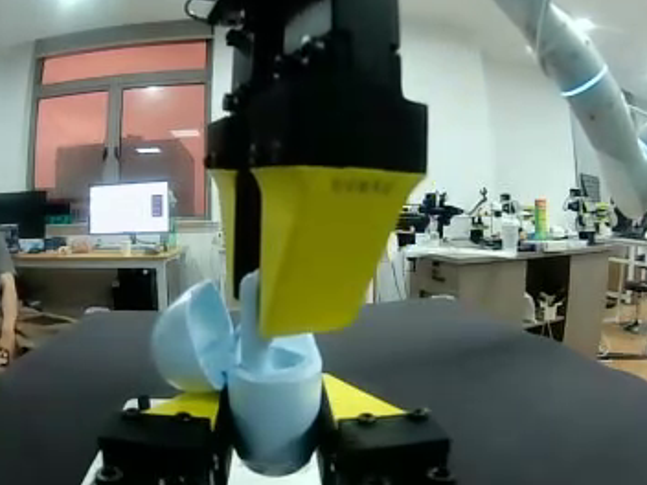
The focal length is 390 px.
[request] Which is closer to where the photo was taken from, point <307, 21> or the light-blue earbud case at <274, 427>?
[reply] point <307, 21>
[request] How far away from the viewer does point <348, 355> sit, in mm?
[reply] 443 mm
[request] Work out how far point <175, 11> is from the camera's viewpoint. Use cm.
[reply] 237.1 cm
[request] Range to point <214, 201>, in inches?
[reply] 110.3 in
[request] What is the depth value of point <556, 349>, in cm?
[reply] 40.6 cm
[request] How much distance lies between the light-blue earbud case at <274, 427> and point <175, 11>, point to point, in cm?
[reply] 308.2 cm
